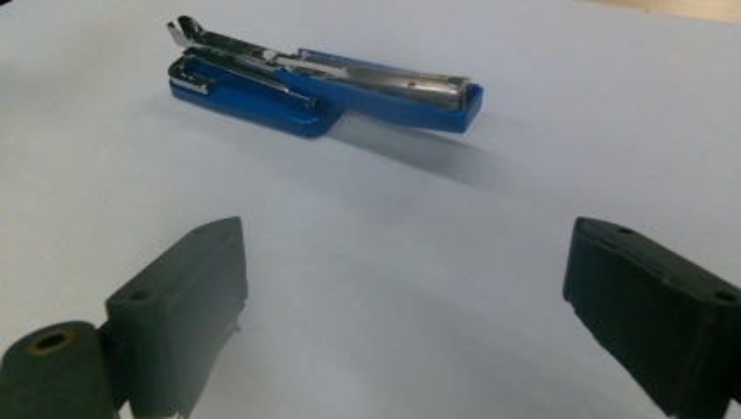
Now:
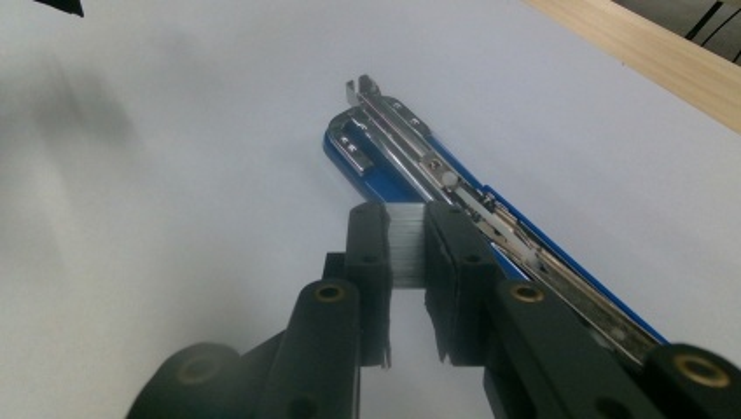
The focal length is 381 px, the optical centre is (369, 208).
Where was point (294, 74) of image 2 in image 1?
[133, 58]
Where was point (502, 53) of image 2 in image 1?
out of view
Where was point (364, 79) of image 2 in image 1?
[182, 18]
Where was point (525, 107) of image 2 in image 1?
[335, 17]
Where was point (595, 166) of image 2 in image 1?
[397, 34]
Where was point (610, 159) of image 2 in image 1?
[407, 26]
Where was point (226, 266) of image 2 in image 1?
[104, 200]
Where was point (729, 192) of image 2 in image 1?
[493, 17]
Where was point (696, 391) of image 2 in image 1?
on the gripper
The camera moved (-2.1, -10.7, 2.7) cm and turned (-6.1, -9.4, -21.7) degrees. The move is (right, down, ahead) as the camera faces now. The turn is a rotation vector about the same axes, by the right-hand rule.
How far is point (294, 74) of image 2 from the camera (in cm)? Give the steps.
Match in image 1: (133, 58)
Lens distortion: small
Corrected for the turn = (133, 58) rotated by (6.1, 9.4, 21.7) degrees = (276, -43)
Parallax in y = -43 - 74 = -117 px
Pixels from centre = -43 - 208 = -251 px
Depth = (focal length * move down - pixels from centre * move ahead) / parallax = (381 * (-10.7) - (-251) * 2.7) / (-117) = (-4076.7 - (-677.7)) / (-117) = -3399 / (-117) = 29.1 cm
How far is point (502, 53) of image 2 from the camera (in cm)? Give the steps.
Match in image 1: out of view, so can't triangulate
Depth by eye ≈ 29.1 cm
